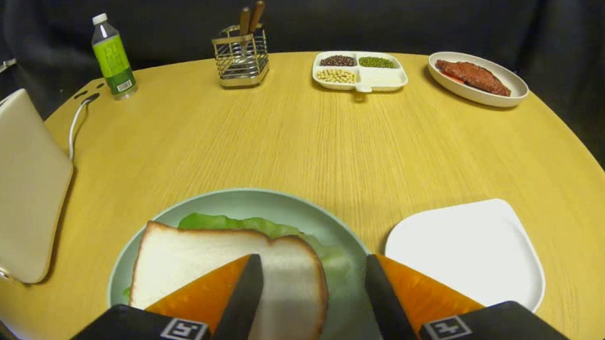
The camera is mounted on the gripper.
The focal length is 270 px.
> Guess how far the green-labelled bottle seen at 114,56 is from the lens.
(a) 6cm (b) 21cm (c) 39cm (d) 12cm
(c)
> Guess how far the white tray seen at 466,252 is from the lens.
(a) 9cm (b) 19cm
(b)
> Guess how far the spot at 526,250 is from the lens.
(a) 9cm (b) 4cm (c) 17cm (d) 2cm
(c)
